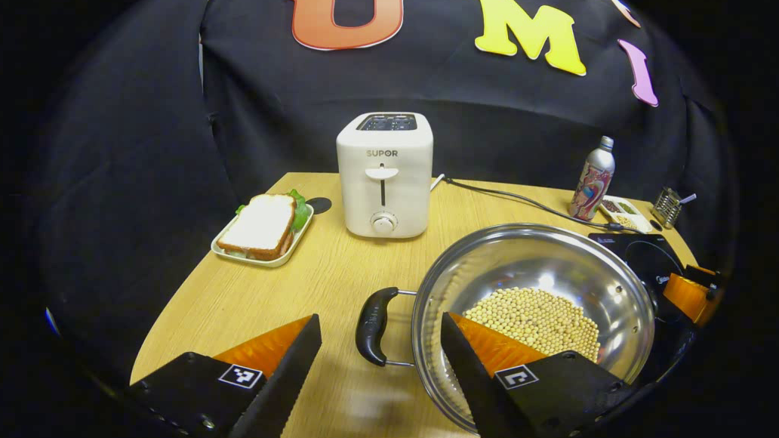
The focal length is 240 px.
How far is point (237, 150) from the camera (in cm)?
54.8
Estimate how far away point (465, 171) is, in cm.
59.5
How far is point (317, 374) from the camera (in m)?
0.17
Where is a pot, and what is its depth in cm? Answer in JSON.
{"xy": [508, 256], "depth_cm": 23.9}
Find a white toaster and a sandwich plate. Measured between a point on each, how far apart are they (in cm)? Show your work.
White toaster: pixel (384, 143), depth: about 25.1 cm
Sandwich plate: pixel (220, 252), depth: about 27.9 cm
Offset across the image: about 27.7 cm
Depth offset = 27.9 - 25.1 = 2.8 cm
Total distance = sqrt(offset across the image^2 + depth offset^2) = sqrt(27.7^2 + 2.8^2) = 27.8 cm
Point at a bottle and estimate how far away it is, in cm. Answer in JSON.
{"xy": [582, 207], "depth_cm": 34.8}
